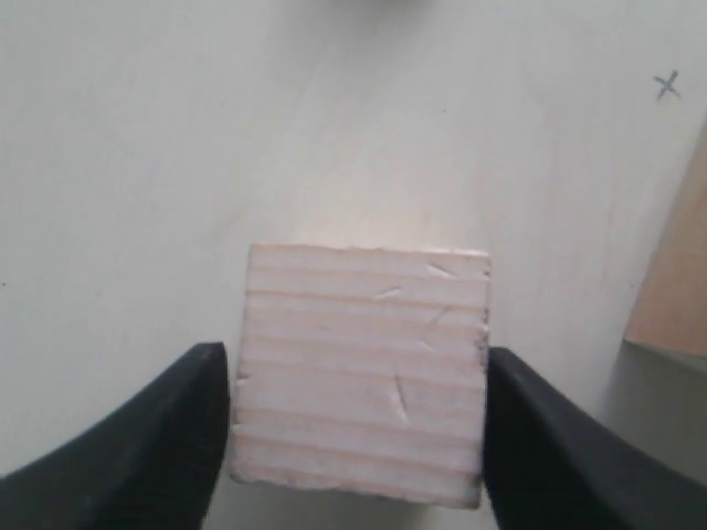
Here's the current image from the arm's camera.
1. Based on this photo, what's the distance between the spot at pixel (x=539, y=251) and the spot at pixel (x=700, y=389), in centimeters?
About 6 cm apart.
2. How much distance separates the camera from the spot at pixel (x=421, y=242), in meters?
Roughly 0.16 m.
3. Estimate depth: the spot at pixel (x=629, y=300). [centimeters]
Approximately 15 cm.
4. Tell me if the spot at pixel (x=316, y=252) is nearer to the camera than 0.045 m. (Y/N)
N.
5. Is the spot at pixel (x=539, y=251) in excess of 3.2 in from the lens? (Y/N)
Y.
